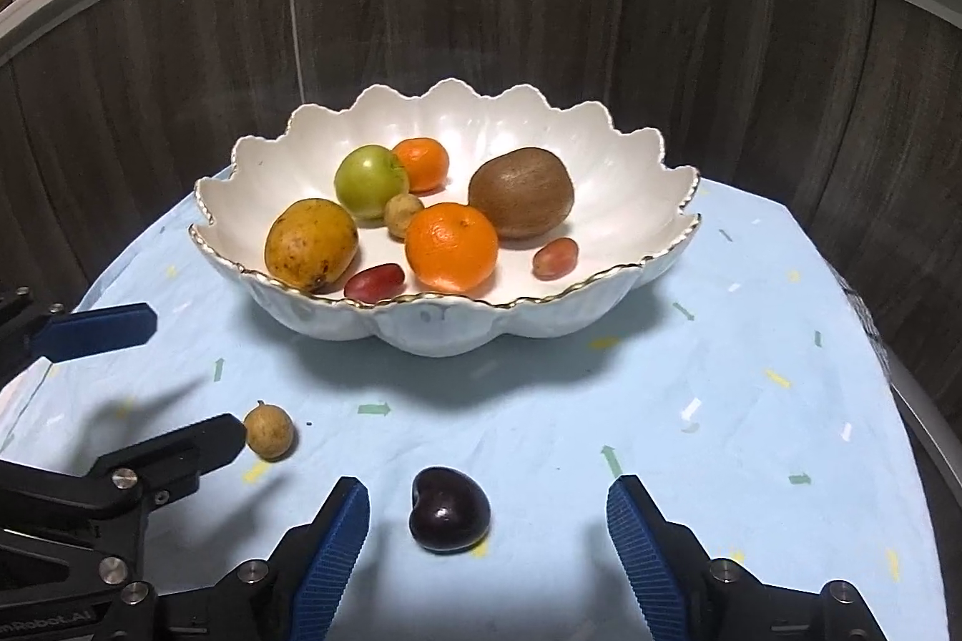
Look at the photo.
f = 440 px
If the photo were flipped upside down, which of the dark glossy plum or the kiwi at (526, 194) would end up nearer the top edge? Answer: the dark glossy plum
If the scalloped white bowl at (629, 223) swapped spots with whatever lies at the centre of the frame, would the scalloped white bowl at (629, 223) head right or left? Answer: left
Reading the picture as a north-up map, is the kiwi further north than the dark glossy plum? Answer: yes
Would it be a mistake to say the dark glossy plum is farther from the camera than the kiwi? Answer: yes
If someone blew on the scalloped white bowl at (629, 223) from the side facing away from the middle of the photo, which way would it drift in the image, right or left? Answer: left
